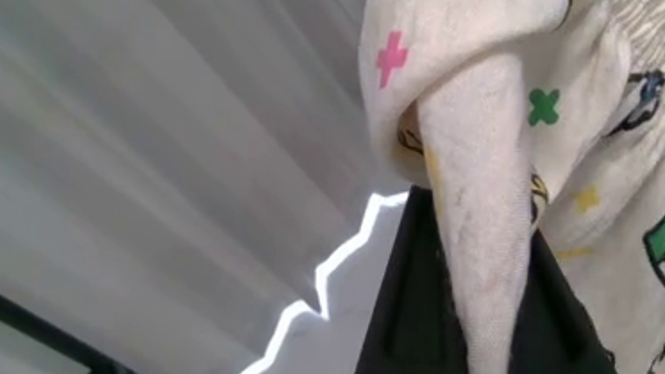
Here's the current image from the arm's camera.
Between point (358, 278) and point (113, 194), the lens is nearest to point (113, 194).
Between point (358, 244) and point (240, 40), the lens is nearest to point (240, 40).
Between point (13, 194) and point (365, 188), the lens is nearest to point (13, 194).
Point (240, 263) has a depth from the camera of 1.46 m.
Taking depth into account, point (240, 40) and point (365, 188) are 0.56 m apart.
